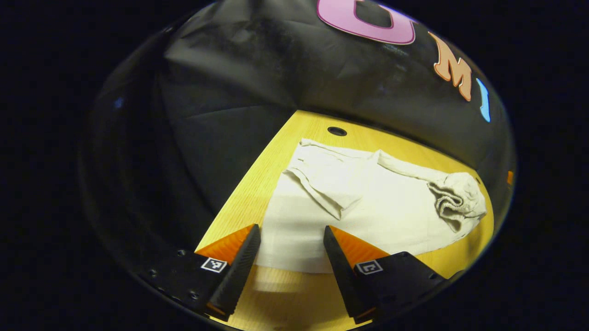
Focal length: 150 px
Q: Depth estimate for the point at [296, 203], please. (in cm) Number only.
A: 17.4
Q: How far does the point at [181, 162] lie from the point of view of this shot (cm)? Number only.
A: 43.7
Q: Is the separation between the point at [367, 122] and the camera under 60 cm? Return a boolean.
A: True
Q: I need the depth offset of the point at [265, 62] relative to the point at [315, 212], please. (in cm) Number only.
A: 14.0
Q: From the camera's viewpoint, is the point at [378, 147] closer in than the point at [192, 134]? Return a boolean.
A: True
